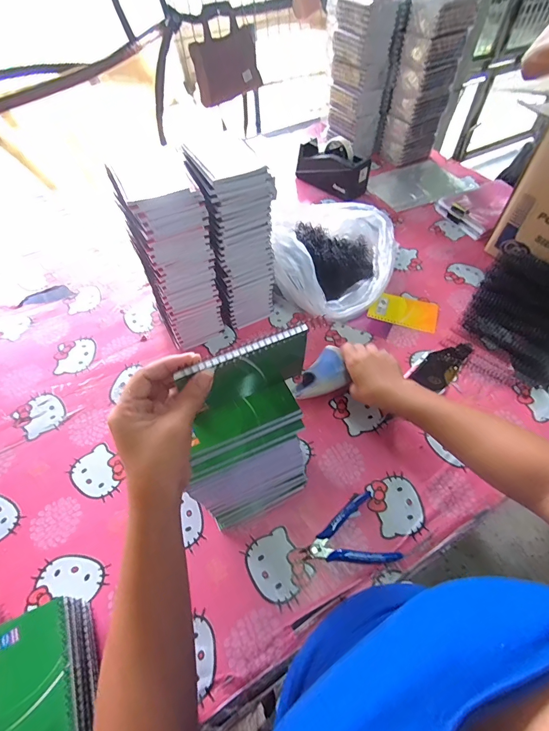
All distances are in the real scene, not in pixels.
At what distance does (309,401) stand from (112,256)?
0.585 metres

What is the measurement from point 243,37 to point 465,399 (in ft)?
5.761

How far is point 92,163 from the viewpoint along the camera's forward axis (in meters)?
1.478

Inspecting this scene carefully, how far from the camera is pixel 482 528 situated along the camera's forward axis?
1.229 meters

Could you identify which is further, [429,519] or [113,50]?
[113,50]

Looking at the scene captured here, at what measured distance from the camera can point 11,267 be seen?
0.817 metres

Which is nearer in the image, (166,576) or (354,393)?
(166,576)

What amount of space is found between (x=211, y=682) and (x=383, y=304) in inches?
25.50

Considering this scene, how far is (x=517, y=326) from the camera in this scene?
0.661 metres

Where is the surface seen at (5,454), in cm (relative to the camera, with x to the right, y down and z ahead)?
(-41.6, 13.8, 55.1)

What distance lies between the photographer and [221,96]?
1.579 meters

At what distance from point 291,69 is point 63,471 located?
193.1 centimetres

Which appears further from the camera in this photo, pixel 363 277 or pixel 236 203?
pixel 363 277

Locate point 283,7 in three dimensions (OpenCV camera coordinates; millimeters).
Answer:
(38, -1519, 1506)

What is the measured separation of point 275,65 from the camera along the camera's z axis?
161.9 centimetres

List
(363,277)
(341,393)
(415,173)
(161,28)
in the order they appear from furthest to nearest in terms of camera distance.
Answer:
(161,28), (415,173), (363,277), (341,393)

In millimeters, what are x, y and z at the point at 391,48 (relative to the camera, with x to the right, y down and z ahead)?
(298, -812, 909)

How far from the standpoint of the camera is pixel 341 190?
3.068 ft

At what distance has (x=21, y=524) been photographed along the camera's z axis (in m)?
0.492

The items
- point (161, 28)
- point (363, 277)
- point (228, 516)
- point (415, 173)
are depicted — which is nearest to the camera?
point (228, 516)

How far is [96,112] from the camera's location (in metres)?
1.397

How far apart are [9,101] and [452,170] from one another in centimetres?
154.1

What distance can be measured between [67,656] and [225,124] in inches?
76.50
